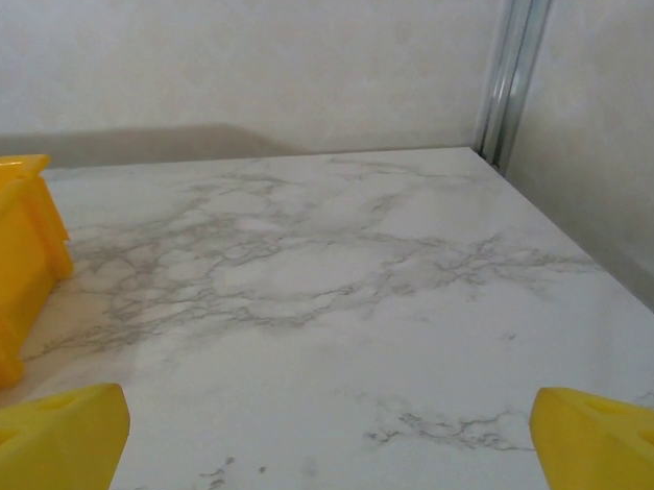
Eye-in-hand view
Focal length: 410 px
Compute the norm of the vector from point (223, 181) to point (441, 387).
(a) 50.8 cm (b) 88.3 cm (c) 16.8 cm (d) 29.2 cm
Answer: (d)
Point (347, 151) or point (160, 32): which one is nearer the camera?
(a) point (160, 32) (b) point (347, 151)
Answer: (a)
Estimate depth: point (441, 387).
(a) 4.5 cm (b) 21.6 cm (c) 9.9 cm
Answer: (b)
